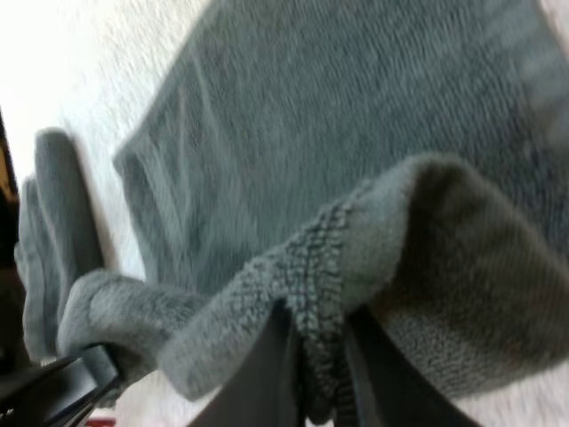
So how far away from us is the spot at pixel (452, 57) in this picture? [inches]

6.3 in

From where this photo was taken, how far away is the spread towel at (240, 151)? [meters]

0.262 m

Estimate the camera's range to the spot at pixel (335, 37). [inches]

7.5 in

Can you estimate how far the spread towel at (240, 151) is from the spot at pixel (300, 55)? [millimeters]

62 mm

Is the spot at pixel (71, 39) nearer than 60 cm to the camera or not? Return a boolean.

true

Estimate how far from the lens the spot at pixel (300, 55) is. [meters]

0.217 m

